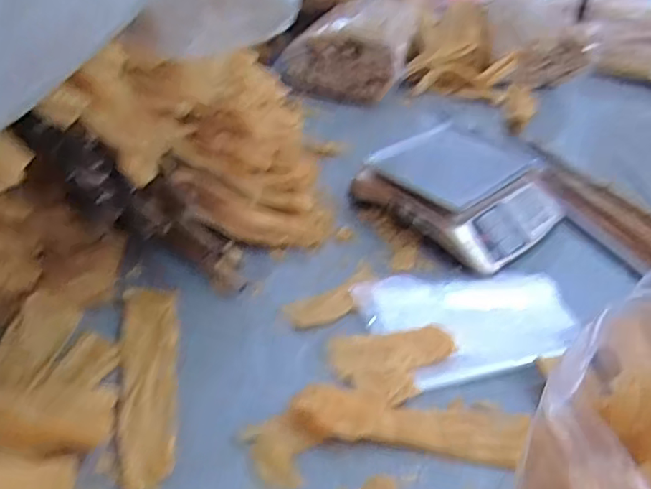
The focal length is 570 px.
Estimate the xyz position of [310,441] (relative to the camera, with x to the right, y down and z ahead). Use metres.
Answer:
(-0.019, 0.241, 0.694)

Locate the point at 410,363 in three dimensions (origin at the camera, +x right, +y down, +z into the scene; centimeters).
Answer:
(12.3, 17.4, 83.1)

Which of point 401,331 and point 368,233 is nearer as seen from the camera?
point 401,331

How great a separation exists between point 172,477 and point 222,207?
1.470 feet

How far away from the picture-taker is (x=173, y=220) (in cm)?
84.5

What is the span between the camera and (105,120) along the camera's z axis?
2.146 ft

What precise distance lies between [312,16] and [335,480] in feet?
4.668

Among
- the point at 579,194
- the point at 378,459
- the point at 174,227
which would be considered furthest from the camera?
the point at 579,194

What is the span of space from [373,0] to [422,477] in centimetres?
146.5

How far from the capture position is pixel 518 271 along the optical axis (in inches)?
40.45

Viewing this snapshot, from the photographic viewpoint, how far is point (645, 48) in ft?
6.709

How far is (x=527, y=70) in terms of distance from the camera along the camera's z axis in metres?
1.754

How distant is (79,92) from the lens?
1.836 ft

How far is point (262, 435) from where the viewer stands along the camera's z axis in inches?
26.92

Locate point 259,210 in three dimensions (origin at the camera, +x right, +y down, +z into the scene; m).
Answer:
(-0.116, -0.058, 1.005)

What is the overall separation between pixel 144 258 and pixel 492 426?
0.579 meters

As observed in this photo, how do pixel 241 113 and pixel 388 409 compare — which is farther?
pixel 241 113

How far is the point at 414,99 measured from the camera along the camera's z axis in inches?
67.56

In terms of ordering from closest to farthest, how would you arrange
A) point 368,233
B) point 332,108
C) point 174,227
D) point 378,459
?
point 378,459 → point 174,227 → point 368,233 → point 332,108

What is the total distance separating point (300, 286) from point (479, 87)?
1060 millimetres

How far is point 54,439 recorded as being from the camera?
632 millimetres

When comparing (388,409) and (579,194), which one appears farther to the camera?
(579,194)

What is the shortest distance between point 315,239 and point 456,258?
10.02 inches
